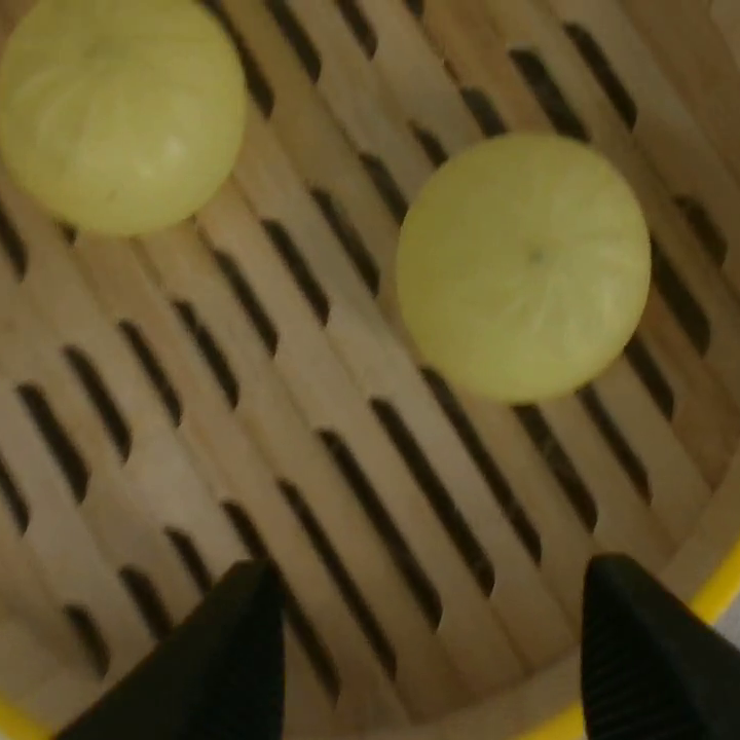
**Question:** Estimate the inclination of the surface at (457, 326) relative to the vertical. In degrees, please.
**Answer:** Approx. 52 deg

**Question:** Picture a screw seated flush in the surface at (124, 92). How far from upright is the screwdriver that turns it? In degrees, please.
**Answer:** Approx. 15 deg

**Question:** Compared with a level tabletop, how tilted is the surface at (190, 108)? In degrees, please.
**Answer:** Approx. 38 deg

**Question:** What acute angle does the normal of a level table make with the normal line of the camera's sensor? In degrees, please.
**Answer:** Approx. 8 deg

